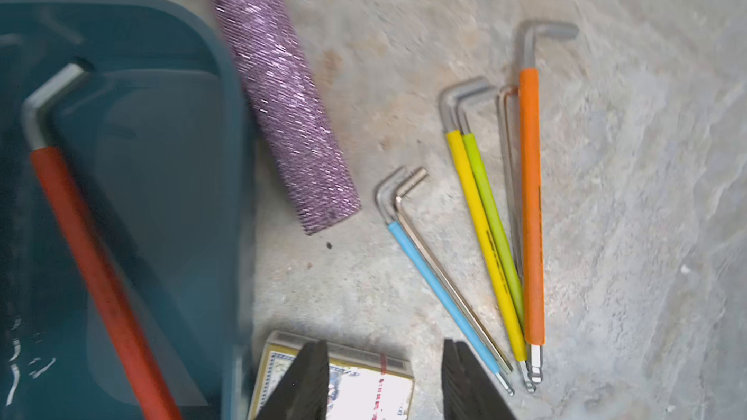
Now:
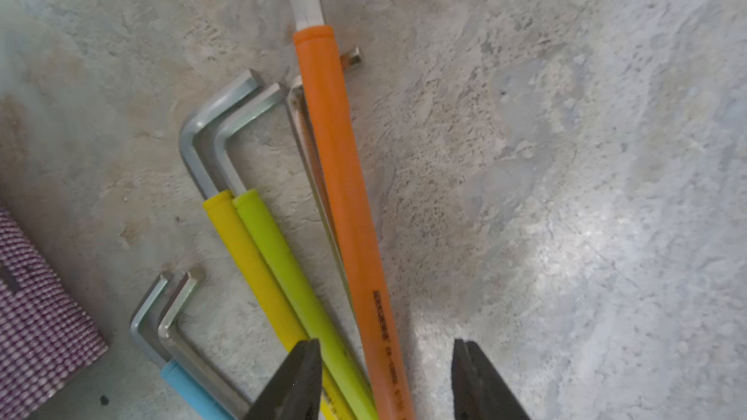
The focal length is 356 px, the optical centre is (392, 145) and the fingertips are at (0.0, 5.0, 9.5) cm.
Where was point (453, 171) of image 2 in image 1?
[565, 148]
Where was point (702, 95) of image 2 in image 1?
[661, 140]
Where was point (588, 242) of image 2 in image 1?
[616, 191]
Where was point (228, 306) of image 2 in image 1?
[435, 195]
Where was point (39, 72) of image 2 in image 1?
[358, 44]
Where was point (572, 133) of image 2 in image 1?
[615, 143]
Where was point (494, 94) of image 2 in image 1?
[587, 119]
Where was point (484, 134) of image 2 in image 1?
[580, 135]
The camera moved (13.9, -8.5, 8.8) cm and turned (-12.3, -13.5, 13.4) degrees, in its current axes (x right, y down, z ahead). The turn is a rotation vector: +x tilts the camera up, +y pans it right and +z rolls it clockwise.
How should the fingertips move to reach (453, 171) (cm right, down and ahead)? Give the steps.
Match in image 1: (565, 148)
Lens distortion: small
Without the rotation = (565, 148) rotated by (12.3, 13.5, -13.4) degrees = (679, 4)
Disparity in x = 679 - 453 = 226 px
Pixels from centre = 679 - 392 = 287 px
Depth = (focal length * move right - pixels from centre * move ahead) / disparity = (356 * 13.9 - 287 * 8.8) / 226 = (4948.4 - 2525.6) / 226 = 2422.8 / 226 = 10.7 cm
Right of the camera = (x - centre x) * depth / focal length = (453 - 392) * 10.7 / 356 = 1.8 cm
Down from the camera = (y - centre y) * depth / focal length = (171 - 145) * 10.7 / 356 = 0.8 cm
Offset = (right, down, depth) - fingertips = (1.8, 0.8, 10.7) - (0.0, 5.0, 9.5) = (1.8, -4.2, 1.2) cm
Would the fingertips close on that exact spot? no
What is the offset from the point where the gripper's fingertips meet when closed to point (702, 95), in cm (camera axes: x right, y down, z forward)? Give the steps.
Match in image 1: (661, 140)
Lens distortion: small
Without the rotation = (661, 140) rotated by (12.3, 13.5, -13.4) degrees = (824, -45)
Disparity in y = -45 - 95 = -140 px
Pixels from centre = -45 - 145 = -190 px
Depth = (focal length * move down - pixels from centre * move ahead) / disparity = (356 * (-8.5) - (-190) * 8.8) / (-140) = (-3026 - (-1672)) / (-140) = -1354 / (-140) = 9.7 cm
Right of the camera = (x - centre x) * depth / focal length = (702 - 392) * 9.7 / 356 = 8.4 cm
Down from the camera = (y - centre y) * depth / focal length = (95 - 145) * 9.7 / 356 = -1.4 cm
Offset = (right, down, depth) - fingertips = (8.4, -1.4, 9.7) - (0.0, 5.0, 9.5) = (8.4, -6.4, 0.2) cm
Would the fingertips close on that exact spot? no
